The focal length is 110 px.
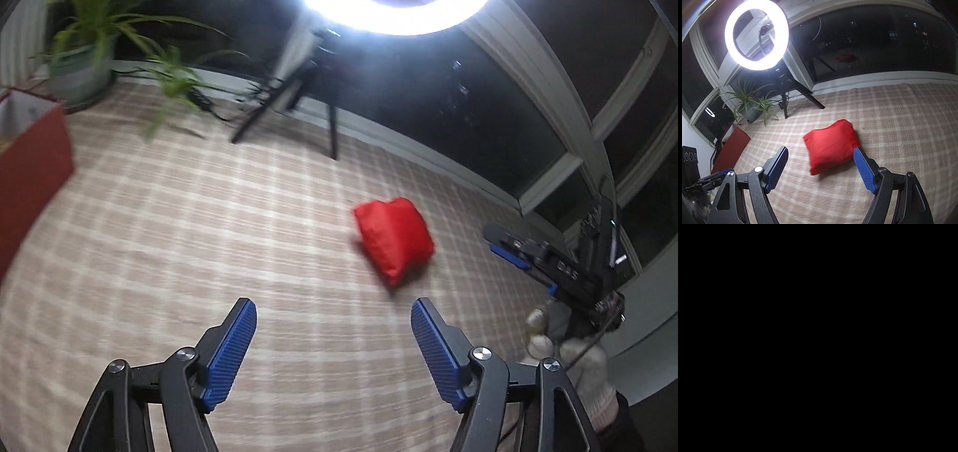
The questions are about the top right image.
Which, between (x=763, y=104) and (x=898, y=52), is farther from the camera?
(x=763, y=104)

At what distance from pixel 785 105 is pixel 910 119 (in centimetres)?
41.7

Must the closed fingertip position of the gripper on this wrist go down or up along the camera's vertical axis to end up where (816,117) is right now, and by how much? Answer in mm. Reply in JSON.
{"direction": "up", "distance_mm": 43}

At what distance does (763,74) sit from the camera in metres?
0.479

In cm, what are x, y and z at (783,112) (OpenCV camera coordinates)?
(-17.4, -3.6, 47.7)

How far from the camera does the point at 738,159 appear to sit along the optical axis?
38.3cm

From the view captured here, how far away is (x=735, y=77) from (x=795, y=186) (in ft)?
2.571

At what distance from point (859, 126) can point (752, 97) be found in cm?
53.5

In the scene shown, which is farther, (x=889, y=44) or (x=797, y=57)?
(x=797, y=57)

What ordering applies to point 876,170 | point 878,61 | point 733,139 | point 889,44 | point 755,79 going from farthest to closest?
point 755,79, point 733,139, point 878,61, point 889,44, point 876,170

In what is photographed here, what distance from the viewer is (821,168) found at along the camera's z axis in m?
0.203

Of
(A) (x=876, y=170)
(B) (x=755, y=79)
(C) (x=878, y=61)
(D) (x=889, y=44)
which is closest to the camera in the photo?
(A) (x=876, y=170)

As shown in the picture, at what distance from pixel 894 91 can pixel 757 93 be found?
0.680 metres

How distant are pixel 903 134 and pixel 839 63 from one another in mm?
343

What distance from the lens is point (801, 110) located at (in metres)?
0.421

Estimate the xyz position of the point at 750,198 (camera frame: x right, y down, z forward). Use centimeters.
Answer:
(-23.4, 26.2, 22.2)

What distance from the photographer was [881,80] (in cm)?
34.8

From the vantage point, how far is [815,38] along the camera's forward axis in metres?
0.317

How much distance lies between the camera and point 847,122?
241 millimetres

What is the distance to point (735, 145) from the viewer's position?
0.377 m

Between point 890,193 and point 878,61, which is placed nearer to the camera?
point 890,193

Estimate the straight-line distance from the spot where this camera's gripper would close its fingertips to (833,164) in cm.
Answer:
9.5

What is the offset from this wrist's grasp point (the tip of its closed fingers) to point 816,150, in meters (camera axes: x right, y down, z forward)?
(-0.010, 0.030, 0.095)

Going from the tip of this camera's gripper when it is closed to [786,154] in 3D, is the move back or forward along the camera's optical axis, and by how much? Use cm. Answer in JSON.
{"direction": "back", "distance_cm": 2.4}

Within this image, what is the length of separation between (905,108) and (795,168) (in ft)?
1.145

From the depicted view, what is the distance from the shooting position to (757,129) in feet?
1.591

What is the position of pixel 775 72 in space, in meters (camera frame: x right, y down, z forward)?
(-0.148, -0.156, 0.303)
